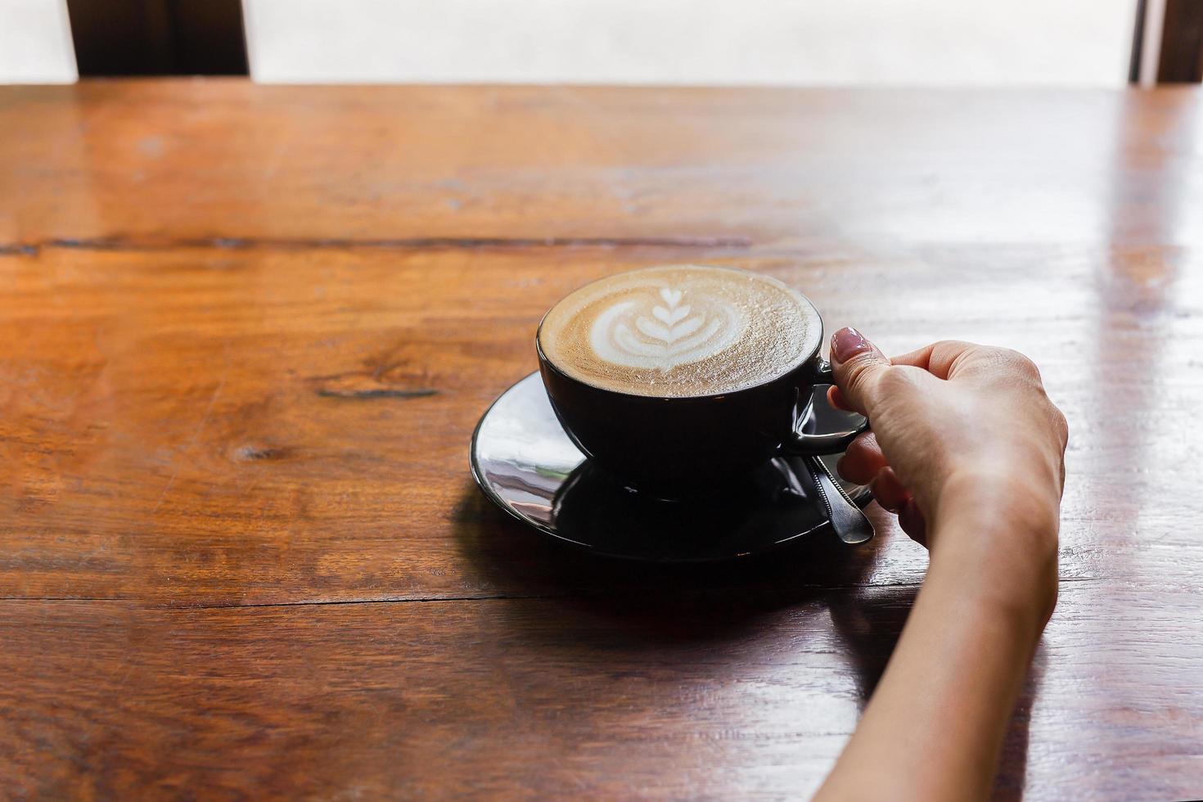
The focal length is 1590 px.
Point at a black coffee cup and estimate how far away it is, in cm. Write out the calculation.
Pixel: (691, 428)
Edge pixels: (565, 430), (867, 423)
Apparent span = sqrt((867 - 565)**2 + (430 - 423)**2) = 302 px
True span ~ 11.0 cm
Distance from the camera = focal length * true span / apparent span = 1590 * 11.0 / 302 = 57.9 cm
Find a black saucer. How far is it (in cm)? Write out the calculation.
Pixel: (631, 517)
Edge pixels: (471, 463), (865, 502)
Apparent span = sqrt((865 - 471)**2 + (502 - 463)**2) = 396 px
True span ~ 14.9 cm
Distance from the camera = focal length * true span / apparent span = 1590 * 14.9 / 396 = 59.8 cm
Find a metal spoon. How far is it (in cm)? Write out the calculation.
Pixel: (840, 506)
Edge pixels: (808, 457), (862, 542)
Apparent span = sqrt((862 - 808)**2 + (542 - 457)**2) = 101 px
True span ~ 3.7 cm
Distance from the camera = focal length * true span / apparent span = 1590 * 3.7 / 101 = 58.2 cm
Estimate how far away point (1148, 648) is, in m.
0.54
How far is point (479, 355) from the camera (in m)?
0.74
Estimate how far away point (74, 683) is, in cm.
53.3
